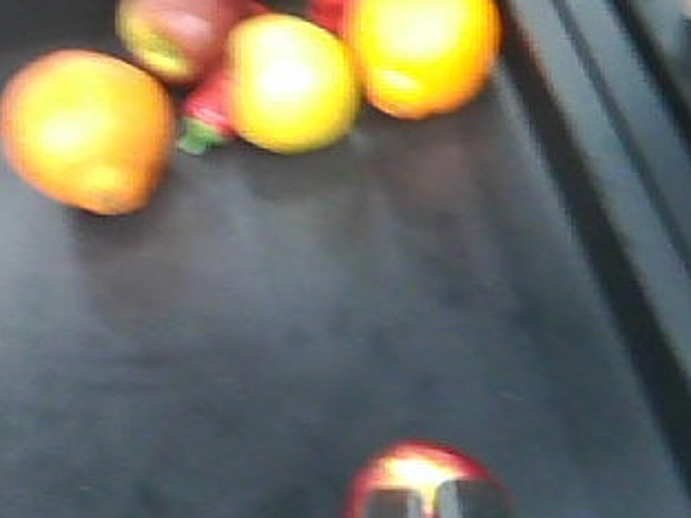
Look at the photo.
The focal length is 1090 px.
Q: distance from camera to the apple @ 413,465?
A: The estimated depth of the apple @ 413,465 from the camera is 46.1 cm.
Q: How much distance separates the camera from the spot at pixel 636,160?
A: From the viewpoint of this photo, the spot at pixel 636,160 is 57.5 cm away.
Q: Compare the spot at pixel 271,193 with the spot at pixel 189,454: which one is closer to the camera?
A: Weighing the spot at pixel 271,193 against the spot at pixel 189,454 for camera distance, the nearer is the spot at pixel 189,454.
Q: What's the range from the camera to the spot at pixel 322,516?
A: Along the camera's viewing axis, the spot at pixel 322,516 is 53.7 cm out.
Q: Camera distance of the spot at pixel 289,421?
A: The distance between the camera and the spot at pixel 289,421 comes out to 57.6 cm.
